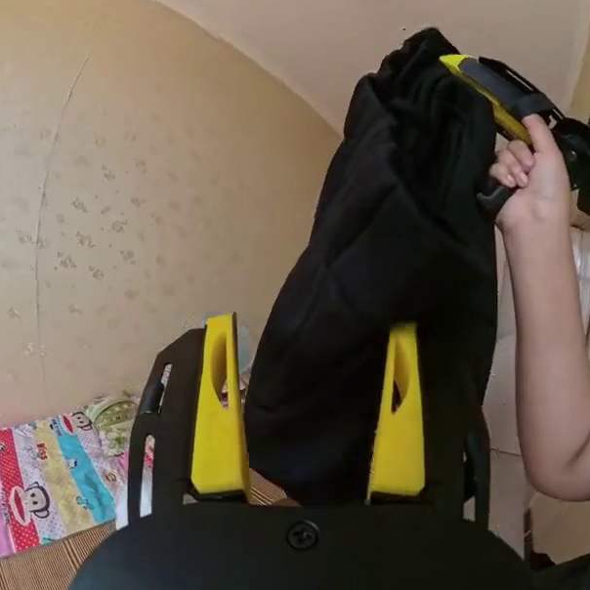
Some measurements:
Looking through the camera, the point at (139, 206) is about 1.44 meters away.
Of the point at (82, 244) and the point at (231, 196), the one sitting further away is the point at (231, 196).
The point at (136, 173) lies at roughly 1.39 meters from the camera.
The camera is separated from the point at (157, 310) by 1.59 meters.
The point at (228, 204) lies at roughly 1.94 meters from the camera.
